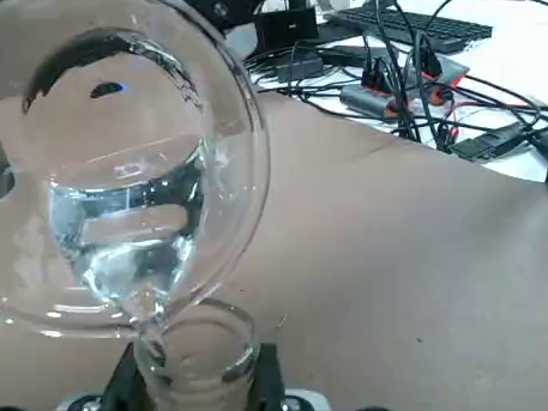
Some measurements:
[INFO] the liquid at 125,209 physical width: 6.0 cm.
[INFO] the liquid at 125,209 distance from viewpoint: 18.9 cm.
